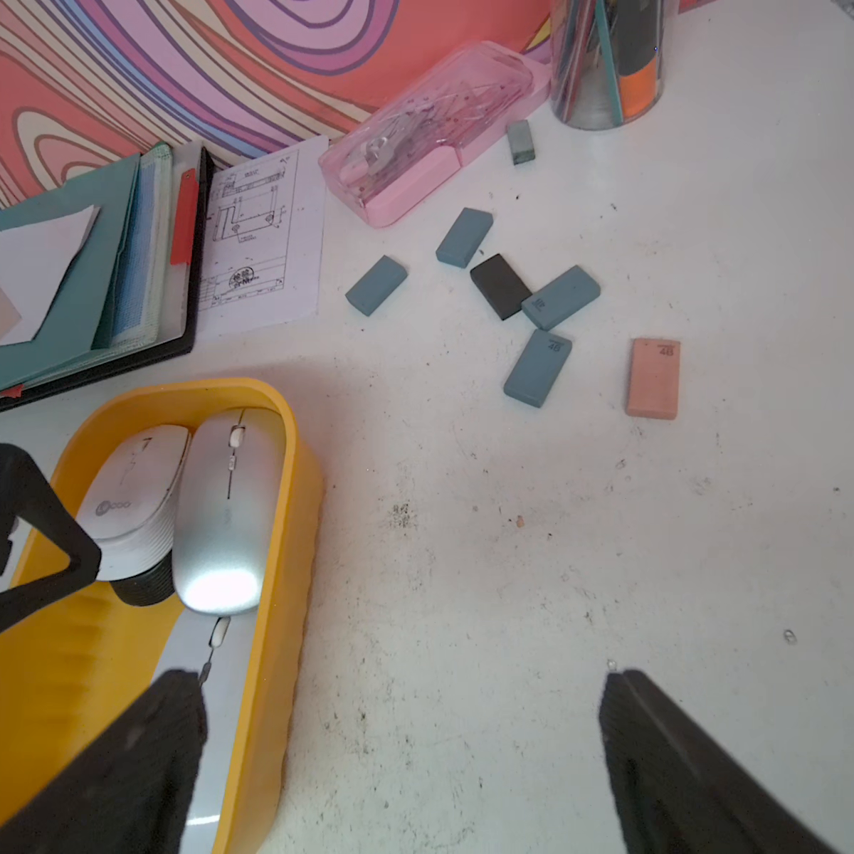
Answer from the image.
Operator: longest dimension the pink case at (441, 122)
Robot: 20.1 cm
